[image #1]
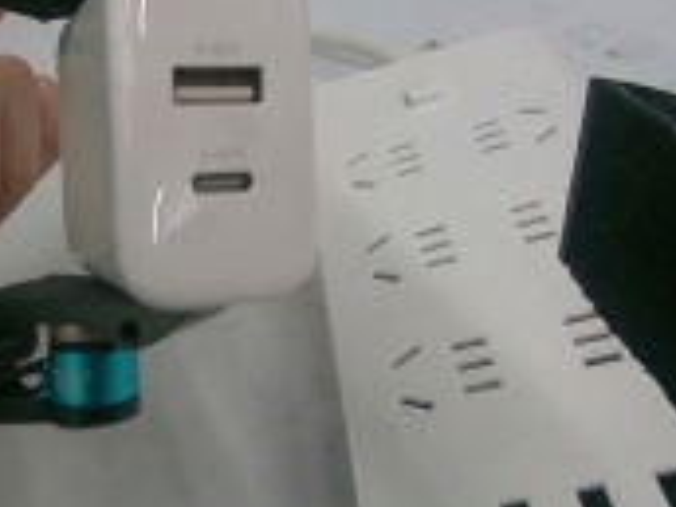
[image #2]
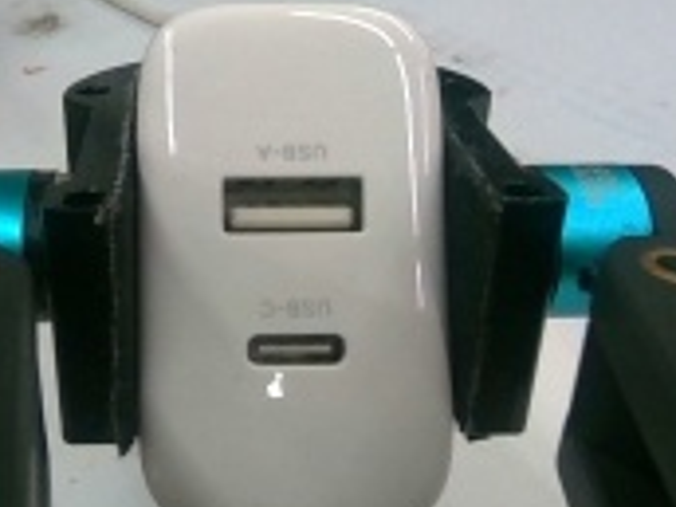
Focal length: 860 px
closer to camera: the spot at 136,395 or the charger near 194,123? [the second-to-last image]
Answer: The charger near 194,123 is nearer the lens.
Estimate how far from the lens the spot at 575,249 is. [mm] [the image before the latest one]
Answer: About 117 mm.
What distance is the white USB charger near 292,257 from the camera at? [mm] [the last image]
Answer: Around 94 mm.
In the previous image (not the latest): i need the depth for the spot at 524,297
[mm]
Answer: Looks like 209 mm.
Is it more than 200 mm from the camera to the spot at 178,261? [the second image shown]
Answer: no
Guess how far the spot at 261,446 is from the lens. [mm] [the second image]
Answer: About 95 mm from the camera.
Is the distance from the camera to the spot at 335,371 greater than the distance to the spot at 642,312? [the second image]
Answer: yes
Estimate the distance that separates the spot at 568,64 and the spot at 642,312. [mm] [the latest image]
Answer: Approximately 301 mm.
